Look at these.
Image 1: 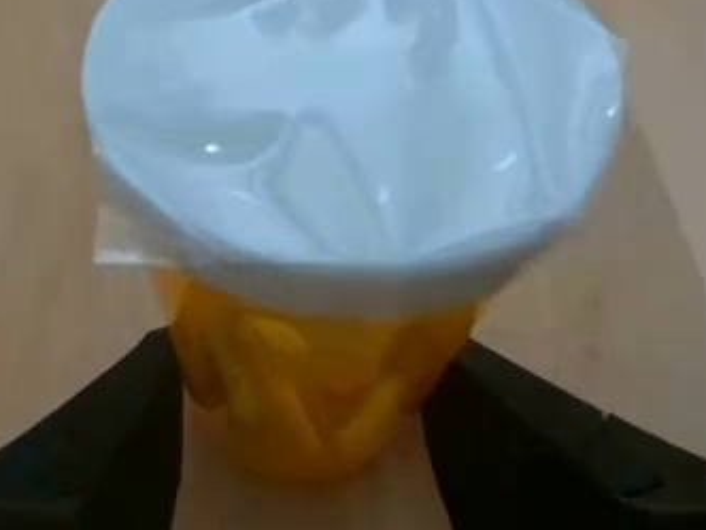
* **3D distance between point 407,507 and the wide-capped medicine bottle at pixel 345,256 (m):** 0.071
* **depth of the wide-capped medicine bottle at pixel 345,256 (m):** 0.048
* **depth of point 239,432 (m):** 0.093
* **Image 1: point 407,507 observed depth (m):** 0.108
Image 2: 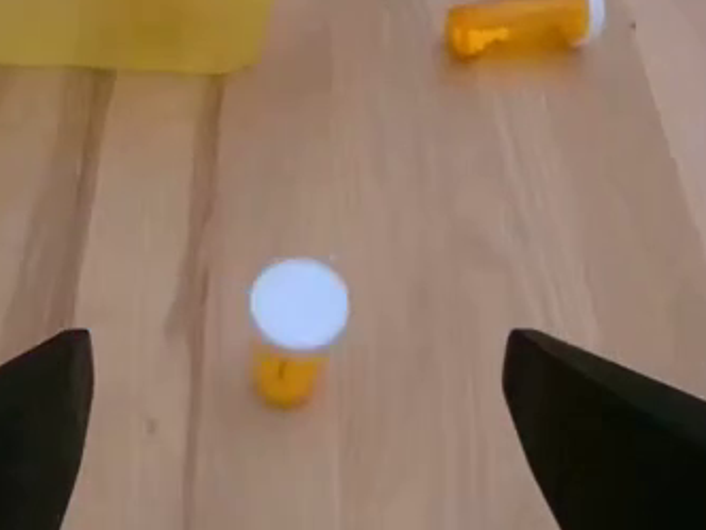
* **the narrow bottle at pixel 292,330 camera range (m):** 0.178
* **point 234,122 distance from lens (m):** 0.282
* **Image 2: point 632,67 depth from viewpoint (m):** 0.327
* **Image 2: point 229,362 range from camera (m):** 0.234
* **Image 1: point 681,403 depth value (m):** 0.119
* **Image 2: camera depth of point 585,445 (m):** 0.093
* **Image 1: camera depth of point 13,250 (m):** 0.122
